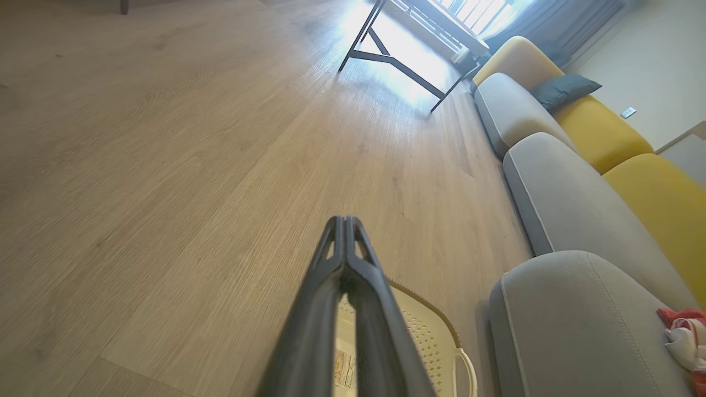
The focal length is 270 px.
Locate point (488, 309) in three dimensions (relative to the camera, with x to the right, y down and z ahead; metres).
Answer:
(0.401, 0.346, 0.771)

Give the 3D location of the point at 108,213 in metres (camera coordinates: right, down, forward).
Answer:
(-0.434, 0.043, 0.475)

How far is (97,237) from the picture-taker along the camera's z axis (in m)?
0.444

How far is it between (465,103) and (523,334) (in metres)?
2.126

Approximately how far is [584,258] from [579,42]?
3.579 meters

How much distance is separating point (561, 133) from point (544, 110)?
1.147ft

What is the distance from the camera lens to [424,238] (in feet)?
2.924

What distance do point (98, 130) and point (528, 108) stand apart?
2219 millimetres

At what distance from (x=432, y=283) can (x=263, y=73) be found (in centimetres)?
94.0

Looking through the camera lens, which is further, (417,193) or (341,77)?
(341,77)

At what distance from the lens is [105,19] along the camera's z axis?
773 mm

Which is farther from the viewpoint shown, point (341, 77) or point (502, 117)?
point (502, 117)

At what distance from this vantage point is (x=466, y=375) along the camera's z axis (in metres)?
0.443

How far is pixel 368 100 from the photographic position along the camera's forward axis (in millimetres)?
1338

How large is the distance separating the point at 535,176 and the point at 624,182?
0.657m

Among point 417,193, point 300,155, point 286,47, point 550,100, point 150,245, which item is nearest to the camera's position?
point 150,245

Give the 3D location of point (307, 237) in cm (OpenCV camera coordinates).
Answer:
(-10.4, 11.7, 65.8)

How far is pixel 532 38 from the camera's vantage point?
300.7 cm

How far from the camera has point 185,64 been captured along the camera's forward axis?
2.708 feet

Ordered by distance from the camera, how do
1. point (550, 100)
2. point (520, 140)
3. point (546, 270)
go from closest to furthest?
point (546, 270)
point (520, 140)
point (550, 100)

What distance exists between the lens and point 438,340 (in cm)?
51.5

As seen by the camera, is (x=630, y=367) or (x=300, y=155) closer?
(x=630, y=367)

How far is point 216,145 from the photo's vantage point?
0.693 metres
